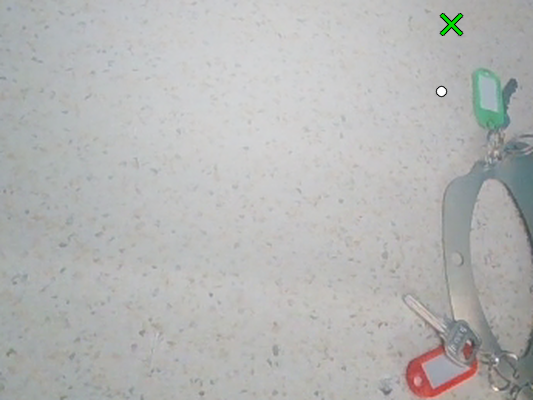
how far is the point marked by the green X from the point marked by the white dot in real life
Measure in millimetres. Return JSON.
{"result_mm": 61}
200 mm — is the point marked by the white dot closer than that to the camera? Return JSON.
{"result": false}
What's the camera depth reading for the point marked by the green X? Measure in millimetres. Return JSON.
{"result_mm": 417}
